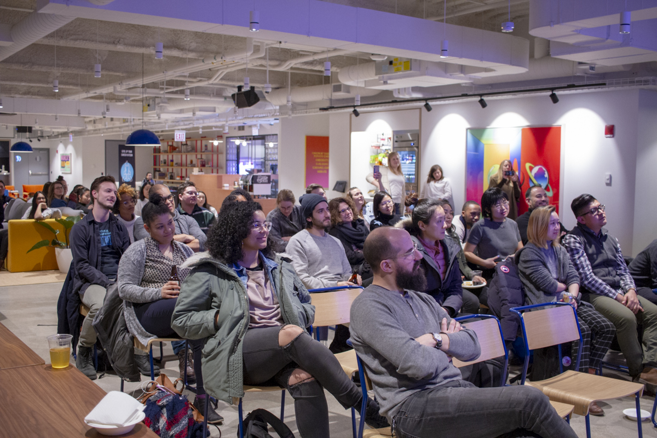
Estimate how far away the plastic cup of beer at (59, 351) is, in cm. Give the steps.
Edge pixels: (59, 333), (59, 368)
Real size ≈ 13.4 cm
Size in pixels = 368 − 333 = 35 px
Focal length ≈ 560 px
Distance from the camera = focal length × real size ÷ size in pixels = 560 × 13.4 ÷ 35 = 214.4 cm
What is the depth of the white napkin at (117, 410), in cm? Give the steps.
Edge pixels: (93, 409), (143, 409)
Real size ≈ 14.7 cm
Size in pixels = 143 − 93 = 50 px
Distance from the camera = focal length × real size ÷ size in pixels = 560 × 14.7 ÷ 50 = 164.6 cm
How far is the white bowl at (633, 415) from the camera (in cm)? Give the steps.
Edge pixels: (622, 412), (650, 417)
Real size ≈ 18.7 cm
Size in pixels = √((650 − 622)² + (417 − 412)²) = 28 px
Distance from the camera = focal length × real size ÷ size in pixels = 560 × 18.7 ÷ 28 = 374.0 cm
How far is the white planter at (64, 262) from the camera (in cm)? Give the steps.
Edge pixels: (61, 247), (65, 273)
Real size ≈ 37.6 cm
Size in pixels = √((65 − 61)² + (273 − 247)²) = 26 px
Distance from the camera = focal length × real size ÷ size in pixels = 560 × 37.6 ÷ 26 = 809.8 cm
